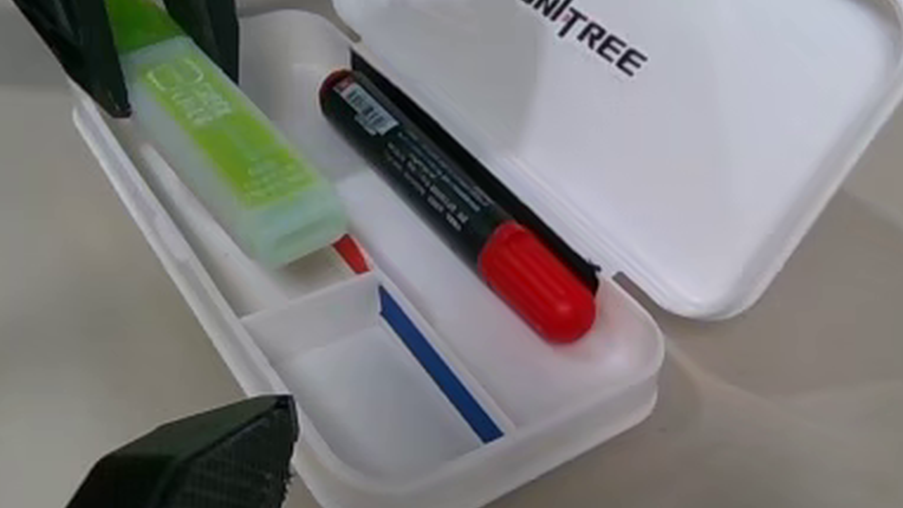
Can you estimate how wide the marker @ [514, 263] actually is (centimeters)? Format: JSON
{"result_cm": 1.6}
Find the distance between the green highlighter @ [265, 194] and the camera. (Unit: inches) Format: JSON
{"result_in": 8.4}
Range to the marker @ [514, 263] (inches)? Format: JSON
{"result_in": 9.2}
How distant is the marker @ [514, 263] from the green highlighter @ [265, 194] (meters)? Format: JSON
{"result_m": 0.062}
